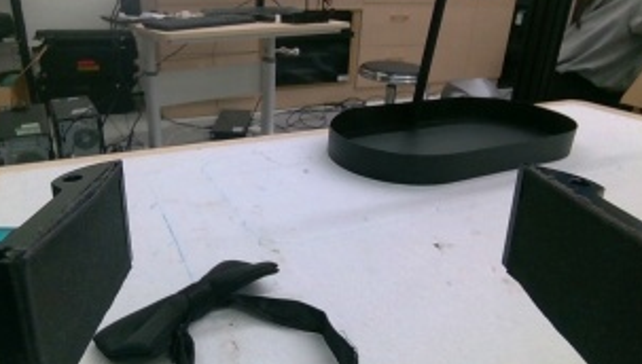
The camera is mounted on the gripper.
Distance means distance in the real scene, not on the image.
* **point [393, 142] to point [310, 119] dist:** 2.27 m
* **straight-line distance point [505, 73] to point [310, 303]:** 3.80 m
* **sensor-to-point [310, 119] distance:** 2.77 m
* **spatial distance point [179, 73] to point [452, 9]:** 2.19 m
* **point [240, 242] observed depth:** 0.32 m
